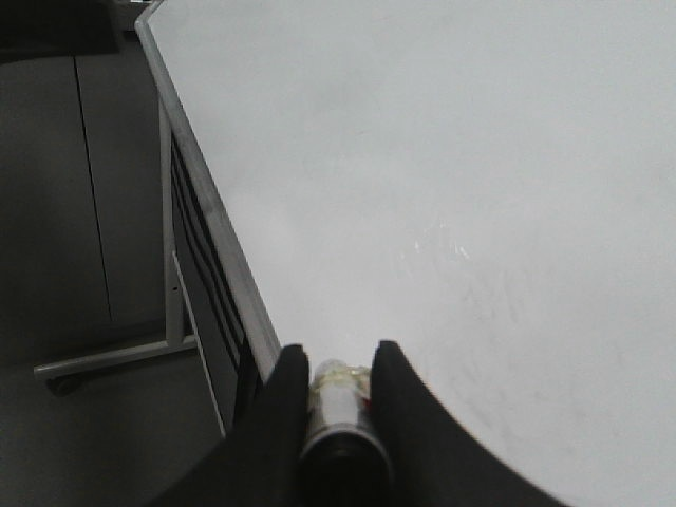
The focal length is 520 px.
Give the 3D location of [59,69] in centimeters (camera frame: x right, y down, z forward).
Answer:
(-41.2, -25.3, 76.1)

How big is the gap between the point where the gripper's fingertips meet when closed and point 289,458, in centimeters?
4.6

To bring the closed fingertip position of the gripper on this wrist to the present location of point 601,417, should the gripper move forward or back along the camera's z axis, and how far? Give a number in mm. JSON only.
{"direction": "forward", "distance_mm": 102}

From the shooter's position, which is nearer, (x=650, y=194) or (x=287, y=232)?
(x=650, y=194)

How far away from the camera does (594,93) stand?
0.278 meters

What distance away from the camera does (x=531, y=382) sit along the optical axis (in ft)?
0.785

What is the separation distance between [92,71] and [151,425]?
752 millimetres

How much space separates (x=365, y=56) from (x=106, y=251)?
81.4 cm

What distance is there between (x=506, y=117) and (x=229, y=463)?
0.278 metres

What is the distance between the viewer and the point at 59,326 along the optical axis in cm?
113.6

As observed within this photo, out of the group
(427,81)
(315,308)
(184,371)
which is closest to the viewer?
(315,308)

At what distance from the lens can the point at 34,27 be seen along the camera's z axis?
0.172 metres

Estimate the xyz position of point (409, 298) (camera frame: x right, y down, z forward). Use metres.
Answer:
(0.038, 0.032, 0.292)

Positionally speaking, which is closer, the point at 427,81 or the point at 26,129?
the point at 427,81

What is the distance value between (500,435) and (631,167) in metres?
0.142

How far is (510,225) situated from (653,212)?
0.212 ft

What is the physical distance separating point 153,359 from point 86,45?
118.6 cm

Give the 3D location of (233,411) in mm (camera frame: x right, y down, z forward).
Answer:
(-130, 203, 626)

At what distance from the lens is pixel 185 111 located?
52.8cm

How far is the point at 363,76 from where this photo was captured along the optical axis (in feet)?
1.285

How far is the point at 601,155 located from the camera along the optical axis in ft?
0.862

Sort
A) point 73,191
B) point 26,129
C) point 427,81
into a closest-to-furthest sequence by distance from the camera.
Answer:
point 427,81 → point 26,129 → point 73,191

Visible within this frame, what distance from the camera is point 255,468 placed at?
0.225 ft

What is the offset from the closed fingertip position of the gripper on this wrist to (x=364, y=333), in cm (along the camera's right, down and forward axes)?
(1.3, 2.1, 18.3)

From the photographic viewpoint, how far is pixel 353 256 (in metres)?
0.327

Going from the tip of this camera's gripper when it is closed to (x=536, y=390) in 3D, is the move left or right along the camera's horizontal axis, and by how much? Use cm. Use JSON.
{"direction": "right", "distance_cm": 8.8}

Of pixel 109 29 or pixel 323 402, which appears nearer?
pixel 323 402
